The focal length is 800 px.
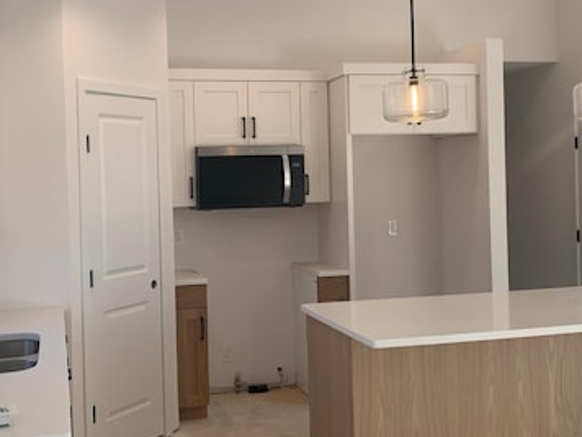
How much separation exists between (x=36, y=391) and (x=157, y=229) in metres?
2.22

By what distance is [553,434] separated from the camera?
3.58 meters

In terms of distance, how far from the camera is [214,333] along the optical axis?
5717mm

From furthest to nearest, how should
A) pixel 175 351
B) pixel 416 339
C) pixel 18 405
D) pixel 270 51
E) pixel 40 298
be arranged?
pixel 270 51 > pixel 175 351 > pixel 40 298 > pixel 416 339 > pixel 18 405

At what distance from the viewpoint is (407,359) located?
134 inches

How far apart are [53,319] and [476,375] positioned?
1944 millimetres

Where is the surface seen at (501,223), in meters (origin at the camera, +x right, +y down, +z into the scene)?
(1.39, 0.03, 5.37)

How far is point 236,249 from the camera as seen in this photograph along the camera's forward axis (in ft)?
18.8

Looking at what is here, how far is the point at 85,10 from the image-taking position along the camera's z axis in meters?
4.18

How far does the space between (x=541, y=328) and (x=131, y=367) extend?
2288 mm

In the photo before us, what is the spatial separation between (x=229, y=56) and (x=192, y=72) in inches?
18.7

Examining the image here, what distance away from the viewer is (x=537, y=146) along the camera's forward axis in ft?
21.4

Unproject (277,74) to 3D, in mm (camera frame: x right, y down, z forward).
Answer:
(-96, -981, 5435)

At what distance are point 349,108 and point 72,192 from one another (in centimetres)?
200

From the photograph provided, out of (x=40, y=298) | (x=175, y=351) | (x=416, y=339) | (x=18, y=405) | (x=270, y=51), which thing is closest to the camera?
(x=18, y=405)

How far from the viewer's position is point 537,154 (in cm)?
653

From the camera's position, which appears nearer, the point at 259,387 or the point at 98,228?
the point at 98,228

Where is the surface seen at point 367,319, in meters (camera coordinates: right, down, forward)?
(0.32, 0.43, 3.45)

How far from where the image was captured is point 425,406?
11.2ft

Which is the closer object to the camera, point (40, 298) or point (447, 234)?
point (40, 298)

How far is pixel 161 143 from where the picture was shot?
467cm

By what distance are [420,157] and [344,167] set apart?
92 cm

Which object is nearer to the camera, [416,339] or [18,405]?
[18,405]
